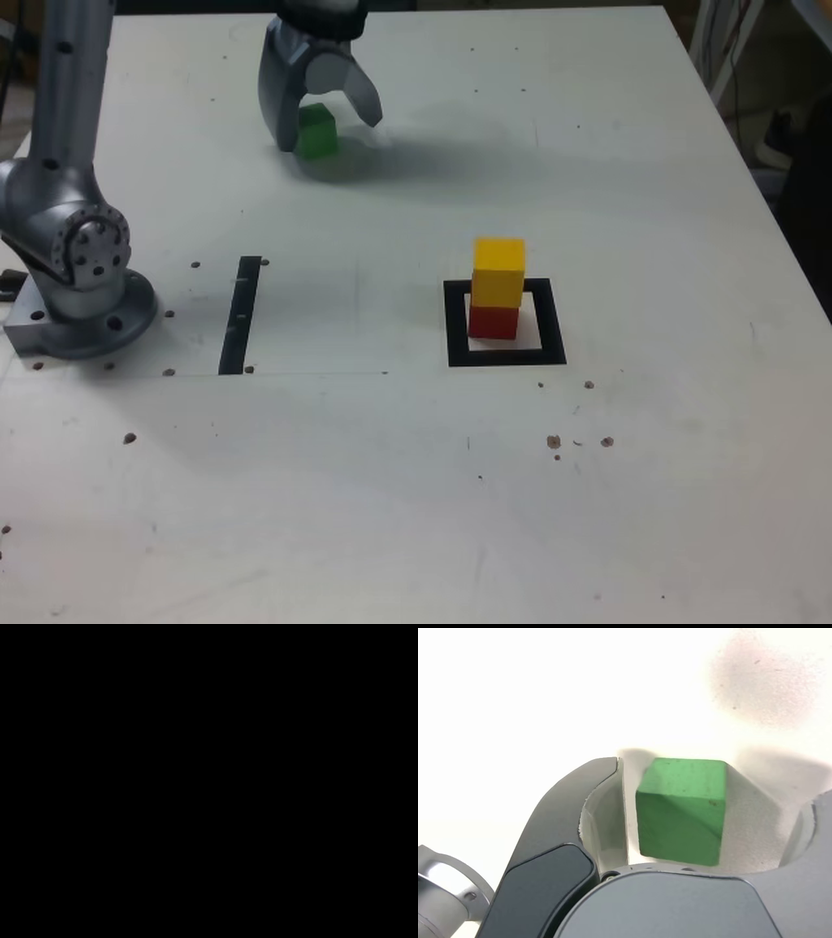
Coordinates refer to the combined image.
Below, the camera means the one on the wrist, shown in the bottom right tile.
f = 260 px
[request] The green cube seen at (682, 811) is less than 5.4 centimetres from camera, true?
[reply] no
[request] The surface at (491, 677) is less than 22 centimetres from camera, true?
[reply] yes
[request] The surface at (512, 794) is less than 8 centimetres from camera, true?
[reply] no
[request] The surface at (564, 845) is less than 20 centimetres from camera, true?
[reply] yes
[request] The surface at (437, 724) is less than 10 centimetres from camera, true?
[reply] no
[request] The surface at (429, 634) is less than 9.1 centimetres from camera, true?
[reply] no
